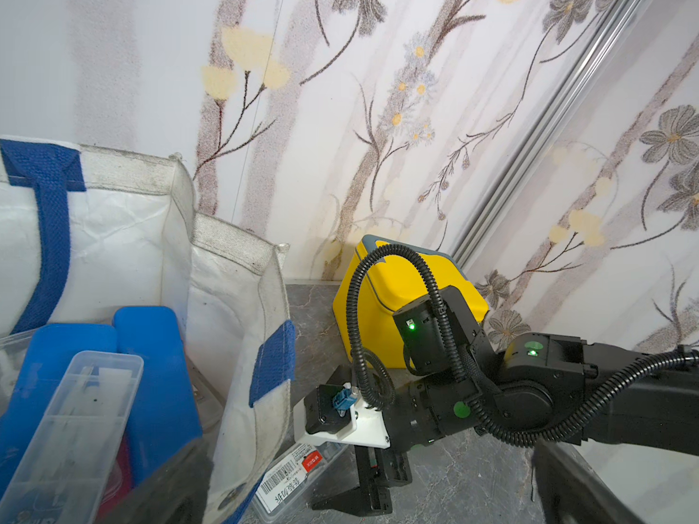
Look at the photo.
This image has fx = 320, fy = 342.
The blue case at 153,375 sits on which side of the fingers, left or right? Left
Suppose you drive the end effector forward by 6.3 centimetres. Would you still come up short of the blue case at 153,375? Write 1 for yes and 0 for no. 1
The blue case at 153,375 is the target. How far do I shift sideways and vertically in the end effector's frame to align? Left by 18.3 centimetres, down by 10.5 centimetres
